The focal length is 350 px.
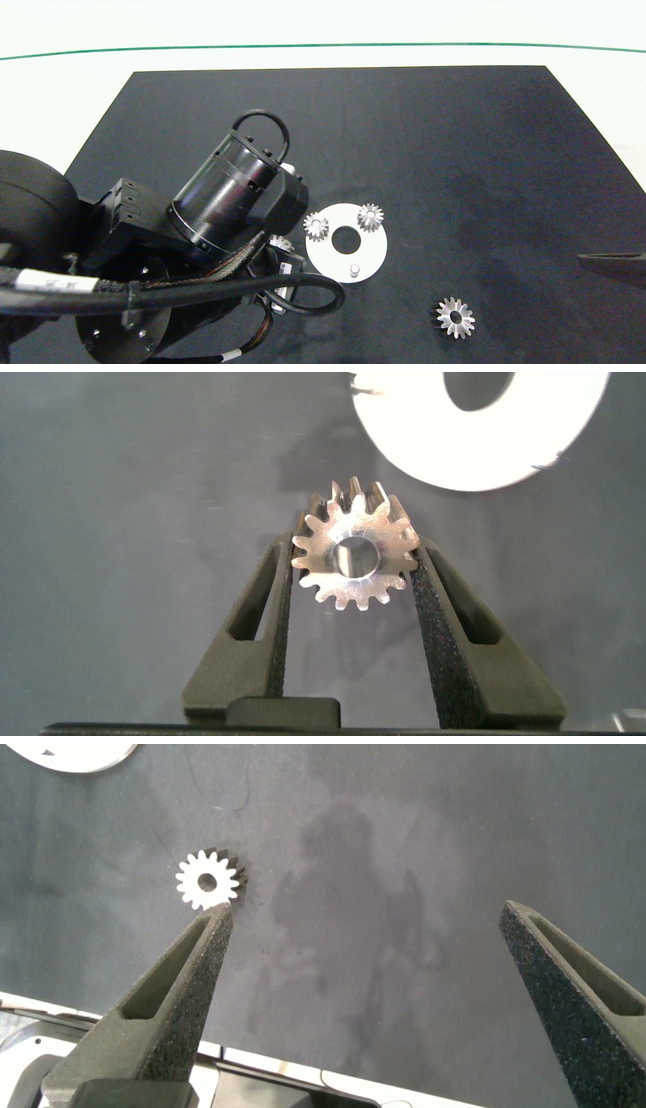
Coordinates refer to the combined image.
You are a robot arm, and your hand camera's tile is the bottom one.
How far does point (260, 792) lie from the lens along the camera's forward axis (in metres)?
0.290

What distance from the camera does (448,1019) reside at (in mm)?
345

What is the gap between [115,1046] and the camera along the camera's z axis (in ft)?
0.231

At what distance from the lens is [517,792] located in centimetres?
28.2

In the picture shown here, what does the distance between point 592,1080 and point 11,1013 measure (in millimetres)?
563

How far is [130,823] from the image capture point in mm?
301

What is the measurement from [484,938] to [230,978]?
24.3cm

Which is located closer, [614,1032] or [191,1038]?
[614,1032]

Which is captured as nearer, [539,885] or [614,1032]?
[614,1032]

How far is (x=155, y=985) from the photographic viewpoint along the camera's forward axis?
0.088 meters

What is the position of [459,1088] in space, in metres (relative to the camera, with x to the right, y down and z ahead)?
(0.147, 0.175, 0.369)

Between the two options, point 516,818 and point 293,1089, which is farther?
point 293,1089

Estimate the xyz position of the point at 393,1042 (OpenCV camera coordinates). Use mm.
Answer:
(72, 119, 354)

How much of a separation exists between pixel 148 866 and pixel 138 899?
0.108 feet

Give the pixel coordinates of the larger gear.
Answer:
(209,880)

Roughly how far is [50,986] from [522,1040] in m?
0.474

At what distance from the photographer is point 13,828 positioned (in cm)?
30.6

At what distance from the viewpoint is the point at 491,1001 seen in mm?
337
